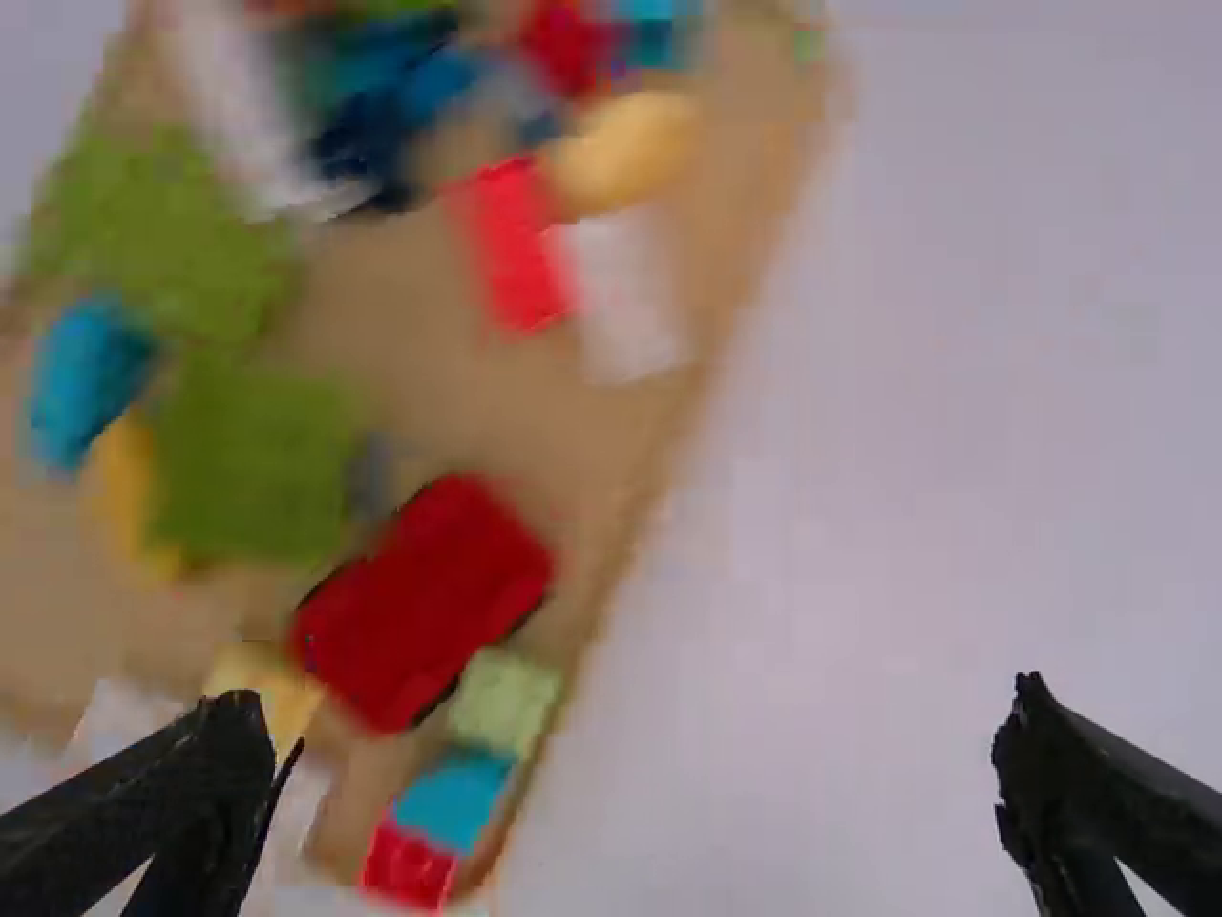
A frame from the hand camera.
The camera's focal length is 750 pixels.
- the red block at pixel <503, 205> physical width (m): 0.031
- gripper opening for the pale yellow curved block at pixel <631, 148> (m): 0.040
- longest extent of the red block at pixel <503, 205> (m): 0.065
- depth reading for the pale yellow curved block at pixel <631, 148> (m): 0.267
